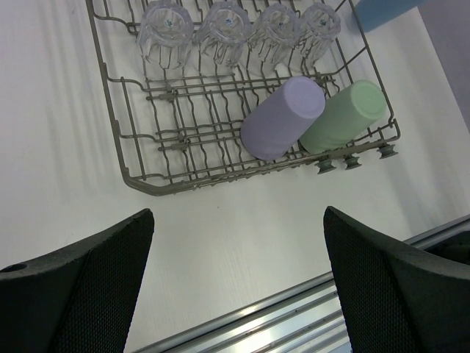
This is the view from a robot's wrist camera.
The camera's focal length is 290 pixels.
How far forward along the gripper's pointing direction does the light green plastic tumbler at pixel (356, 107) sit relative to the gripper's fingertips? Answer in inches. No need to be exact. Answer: Around 9 inches
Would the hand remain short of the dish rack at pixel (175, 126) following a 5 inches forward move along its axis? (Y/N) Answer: Y
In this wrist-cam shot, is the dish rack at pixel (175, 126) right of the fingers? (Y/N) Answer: N
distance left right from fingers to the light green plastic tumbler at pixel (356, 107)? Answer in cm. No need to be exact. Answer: Right: 16 centimetres
